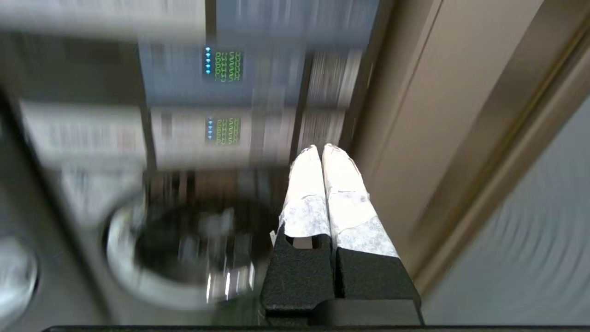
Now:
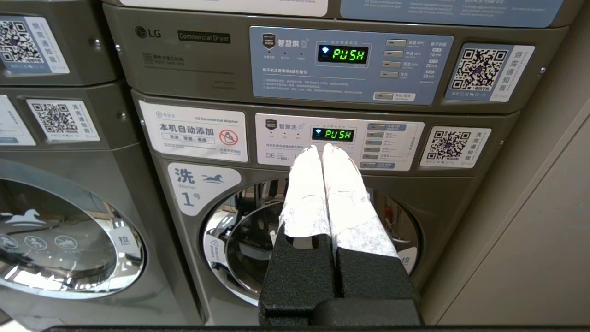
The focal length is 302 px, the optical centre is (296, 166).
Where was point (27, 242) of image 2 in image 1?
out of view
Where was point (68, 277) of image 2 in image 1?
out of view
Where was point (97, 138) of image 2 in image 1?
out of view
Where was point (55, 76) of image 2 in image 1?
out of view
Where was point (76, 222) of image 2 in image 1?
out of view
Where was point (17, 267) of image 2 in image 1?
out of view
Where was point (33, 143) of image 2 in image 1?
out of view
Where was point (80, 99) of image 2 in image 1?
out of view
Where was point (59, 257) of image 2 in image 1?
out of view
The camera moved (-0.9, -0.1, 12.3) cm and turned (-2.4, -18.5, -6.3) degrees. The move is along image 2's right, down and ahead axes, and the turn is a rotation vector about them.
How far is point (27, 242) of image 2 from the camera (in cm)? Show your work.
In image 1: out of view, so can't triangulate
Depth ≈ 77.9 cm
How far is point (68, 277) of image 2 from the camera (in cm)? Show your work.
In image 1: out of view, so can't triangulate
Depth ≈ 87.2 cm
